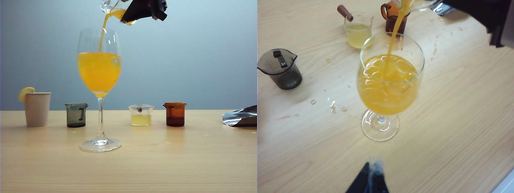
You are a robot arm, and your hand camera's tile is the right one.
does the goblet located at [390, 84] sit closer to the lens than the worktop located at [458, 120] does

yes

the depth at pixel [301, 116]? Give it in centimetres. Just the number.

34.6

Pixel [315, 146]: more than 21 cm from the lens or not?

yes

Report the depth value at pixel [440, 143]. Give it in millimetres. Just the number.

350

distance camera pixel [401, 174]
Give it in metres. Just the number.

0.317

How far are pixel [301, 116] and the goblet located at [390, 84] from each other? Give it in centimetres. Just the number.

23.7

